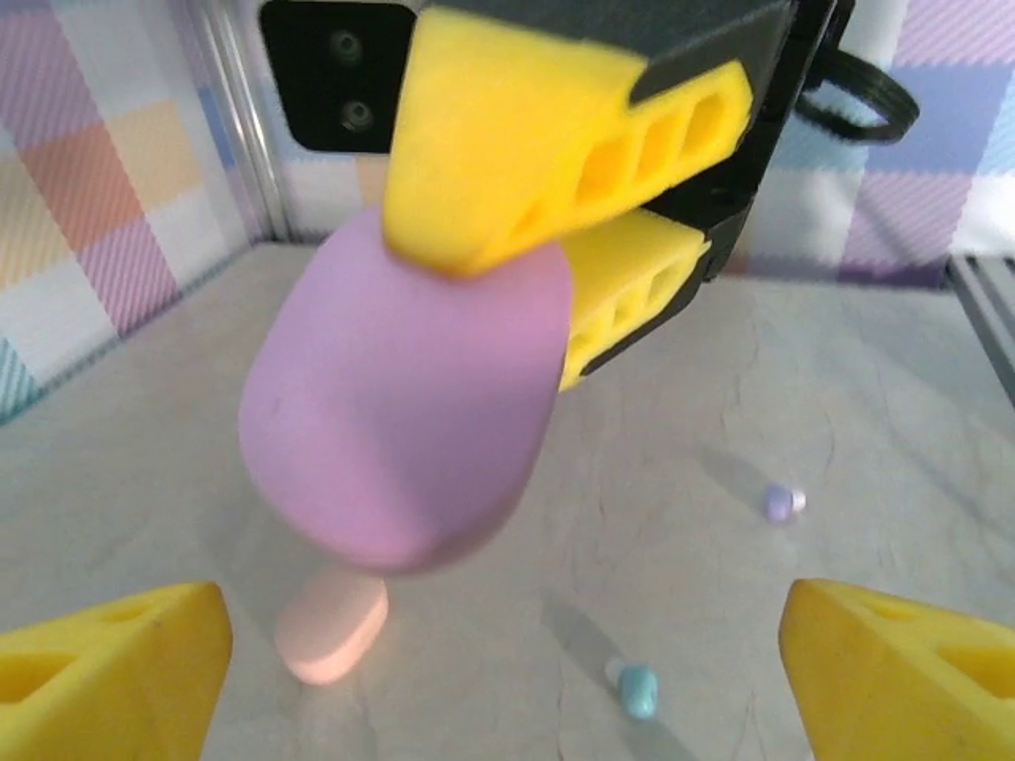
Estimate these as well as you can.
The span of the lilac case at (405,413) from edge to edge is 0.040 metres.
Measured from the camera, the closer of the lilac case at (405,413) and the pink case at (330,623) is the lilac case.
